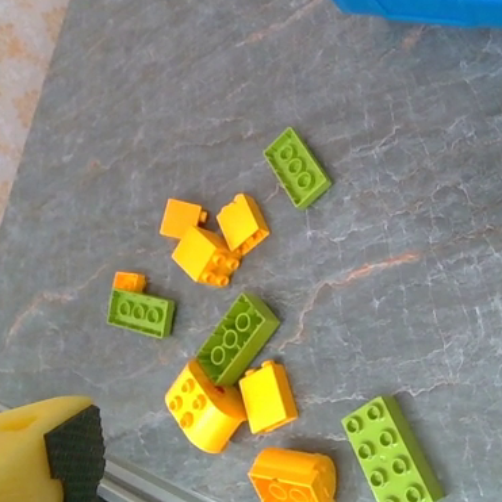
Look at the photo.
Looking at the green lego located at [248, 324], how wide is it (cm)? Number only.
3.9
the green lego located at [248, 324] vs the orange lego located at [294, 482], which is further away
green lego
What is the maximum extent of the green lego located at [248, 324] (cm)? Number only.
6.9
